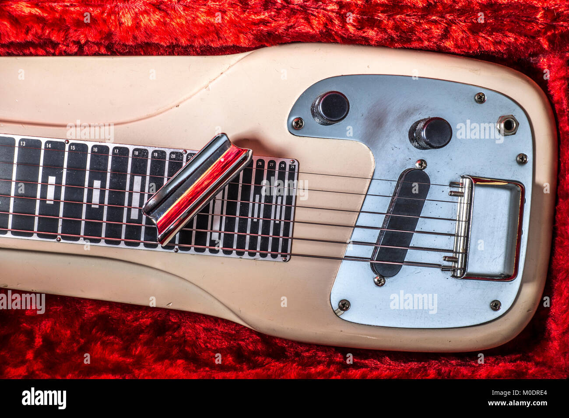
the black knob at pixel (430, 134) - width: 0.019 m
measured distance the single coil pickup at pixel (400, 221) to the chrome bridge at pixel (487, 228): 0.058 m
